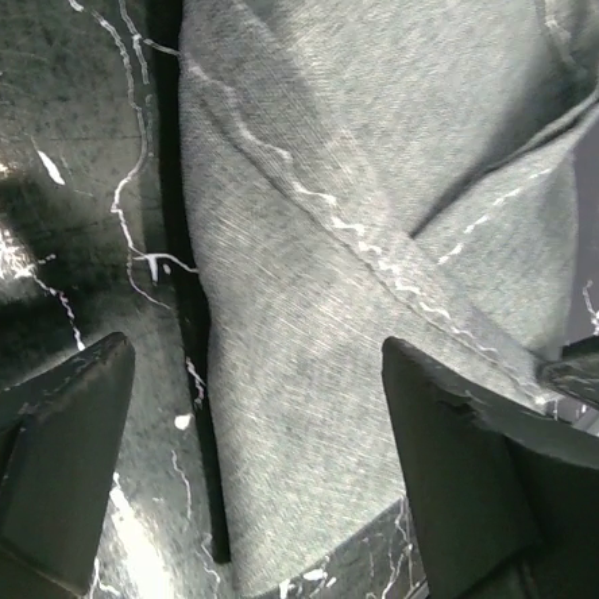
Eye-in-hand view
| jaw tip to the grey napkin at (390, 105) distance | 122 mm |
